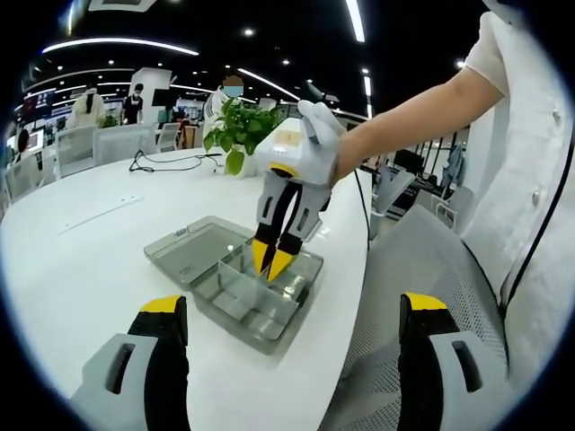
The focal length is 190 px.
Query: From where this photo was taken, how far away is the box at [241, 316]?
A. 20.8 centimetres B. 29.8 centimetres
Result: A
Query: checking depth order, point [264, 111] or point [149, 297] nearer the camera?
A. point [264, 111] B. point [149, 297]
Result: B
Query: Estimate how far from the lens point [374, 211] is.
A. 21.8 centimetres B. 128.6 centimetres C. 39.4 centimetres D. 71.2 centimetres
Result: B
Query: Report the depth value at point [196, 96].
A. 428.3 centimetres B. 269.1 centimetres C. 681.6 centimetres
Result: A
